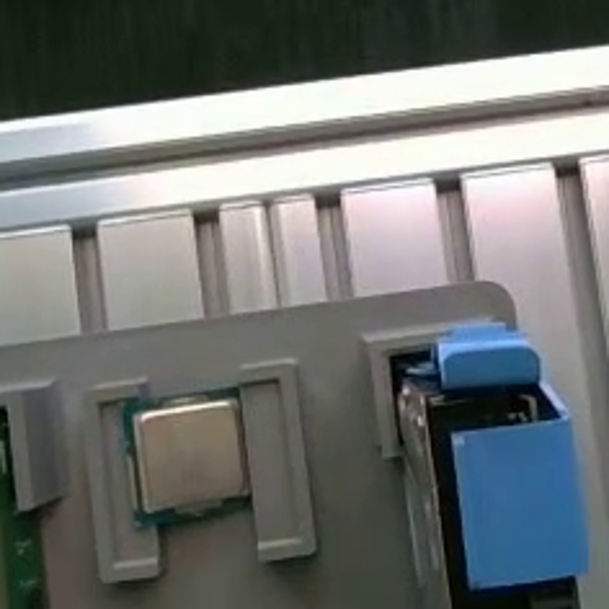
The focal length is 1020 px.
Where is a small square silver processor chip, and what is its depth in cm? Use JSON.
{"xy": [192, 458], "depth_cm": 30.6}
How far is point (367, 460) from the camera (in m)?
0.32
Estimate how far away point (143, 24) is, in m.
1.14
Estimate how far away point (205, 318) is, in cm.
32.0
